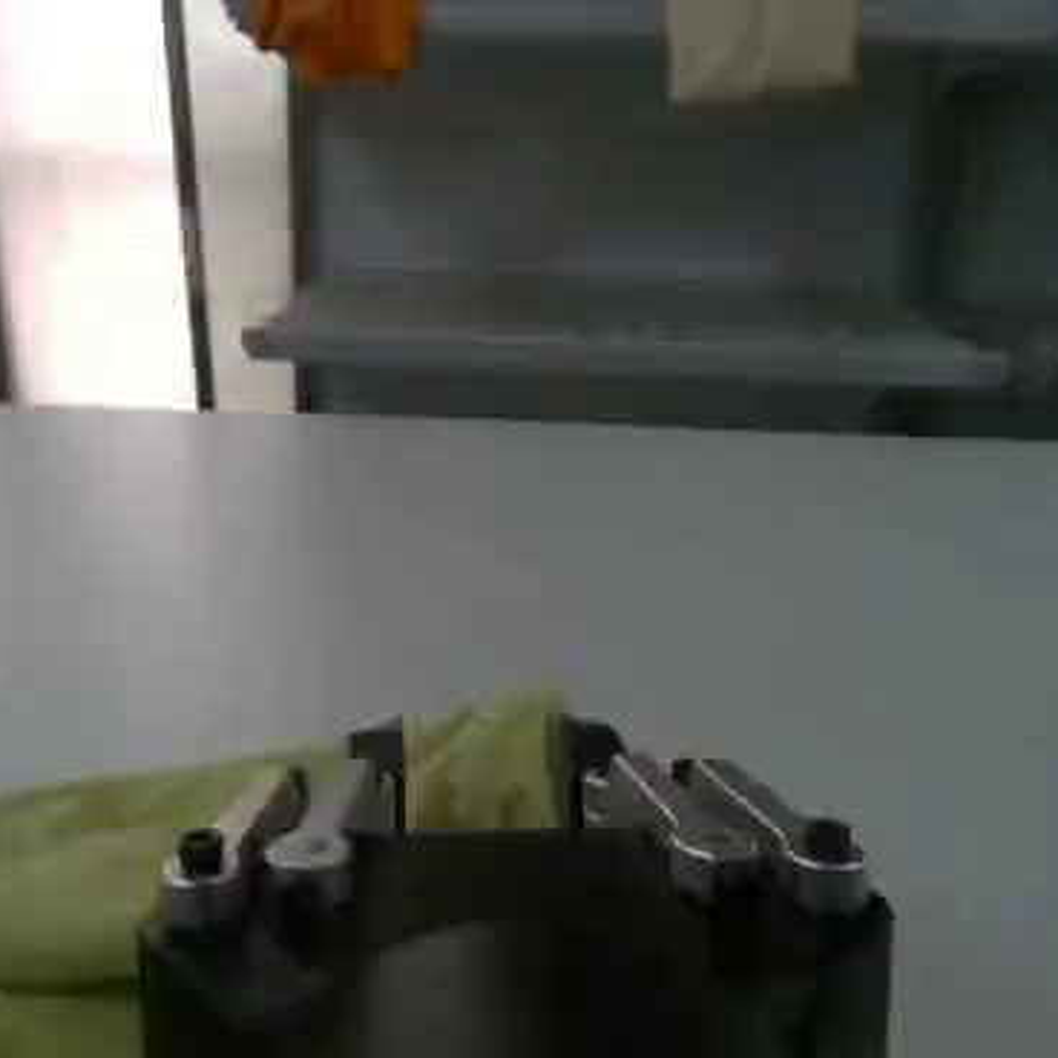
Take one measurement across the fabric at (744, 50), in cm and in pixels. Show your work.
Real size: about 19.2 cm
Endpoints: (668, 50), (855, 50)
Size in pixels = 855 - 668 = 187 px
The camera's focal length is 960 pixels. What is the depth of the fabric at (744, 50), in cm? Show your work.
Distance from the camera = focal length * real size / size in pixels = 960 * 19.2 / 187 = 98.6 cm
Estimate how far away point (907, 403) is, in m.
1.420
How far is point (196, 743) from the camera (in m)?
0.305
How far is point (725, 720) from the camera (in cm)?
32.3
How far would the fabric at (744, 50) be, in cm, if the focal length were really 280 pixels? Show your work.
Distance from the camera = focal length * real size / size in pixels = 280 * 19.2 / 187 = 28.7 cm
